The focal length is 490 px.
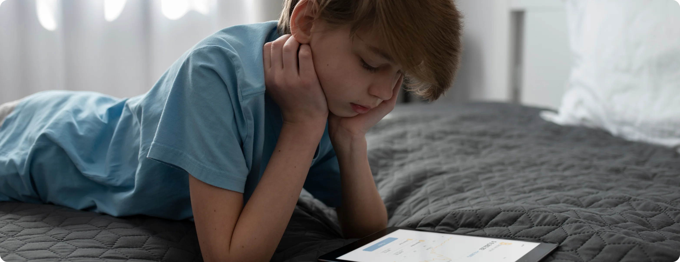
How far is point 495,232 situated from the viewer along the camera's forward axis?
2.21 ft

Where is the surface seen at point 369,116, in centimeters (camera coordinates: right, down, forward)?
(5, -2, 80)

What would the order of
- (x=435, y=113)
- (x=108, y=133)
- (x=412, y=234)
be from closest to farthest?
1. (x=412, y=234)
2. (x=108, y=133)
3. (x=435, y=113)

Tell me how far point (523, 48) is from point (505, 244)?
2.05 metres

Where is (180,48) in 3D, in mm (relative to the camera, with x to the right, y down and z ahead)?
(-741, -384, 2256)

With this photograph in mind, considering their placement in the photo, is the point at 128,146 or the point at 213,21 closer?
the point at 128,146

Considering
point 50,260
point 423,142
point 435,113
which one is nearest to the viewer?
point 50,260

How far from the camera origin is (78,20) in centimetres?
203

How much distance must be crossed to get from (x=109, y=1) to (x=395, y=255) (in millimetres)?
1945

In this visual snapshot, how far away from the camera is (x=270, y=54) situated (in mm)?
678

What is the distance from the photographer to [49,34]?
1.99 metres

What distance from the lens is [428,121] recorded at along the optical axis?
156 cm

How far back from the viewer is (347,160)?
2.59 feet

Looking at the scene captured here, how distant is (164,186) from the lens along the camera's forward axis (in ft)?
2.34

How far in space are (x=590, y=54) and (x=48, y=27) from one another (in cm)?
204

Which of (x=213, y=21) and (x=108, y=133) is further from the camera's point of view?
(x=213, y=21)

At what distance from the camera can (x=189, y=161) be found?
57cm

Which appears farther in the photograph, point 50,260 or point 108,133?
point 108,133

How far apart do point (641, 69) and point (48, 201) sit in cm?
144

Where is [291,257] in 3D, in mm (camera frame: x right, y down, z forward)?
(-66, 173, 667)

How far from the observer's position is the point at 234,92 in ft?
2.02

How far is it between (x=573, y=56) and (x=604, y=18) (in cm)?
22

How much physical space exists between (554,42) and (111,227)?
6.68 feet
